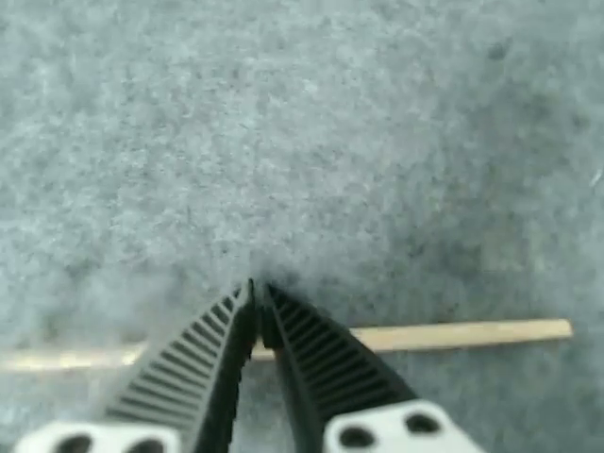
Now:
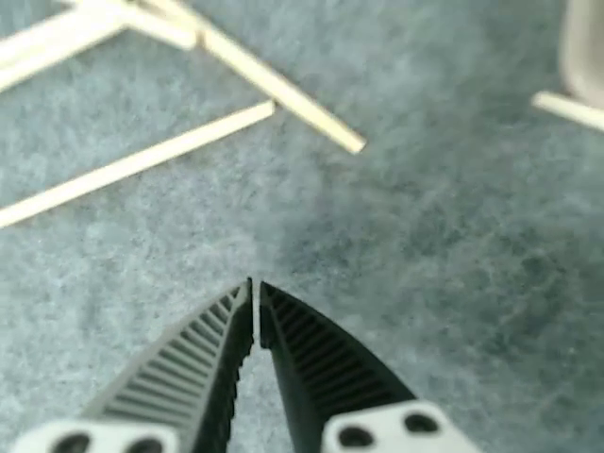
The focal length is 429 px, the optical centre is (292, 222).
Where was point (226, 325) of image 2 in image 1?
on the gripper
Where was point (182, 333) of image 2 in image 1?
on the gripper
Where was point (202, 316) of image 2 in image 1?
on the gripper
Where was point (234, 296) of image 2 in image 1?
on the gripper
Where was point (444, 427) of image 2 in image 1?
on the gripper
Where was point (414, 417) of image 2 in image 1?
on the gripper
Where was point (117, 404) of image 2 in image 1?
on the gripper
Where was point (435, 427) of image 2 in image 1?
on the gripper
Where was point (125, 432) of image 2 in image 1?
on the gripper
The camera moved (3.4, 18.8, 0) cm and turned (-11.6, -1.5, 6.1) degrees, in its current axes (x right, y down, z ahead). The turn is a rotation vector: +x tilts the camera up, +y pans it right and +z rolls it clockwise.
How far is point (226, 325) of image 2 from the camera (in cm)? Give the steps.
Match in image 1: it moves with the camera, so can't triangulate
Depth ≈ 10.7 cm
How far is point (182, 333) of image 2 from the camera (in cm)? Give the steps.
Match in image 1: it moves with the camera, so can't triangulate
Depth ≈ 10.2 cm
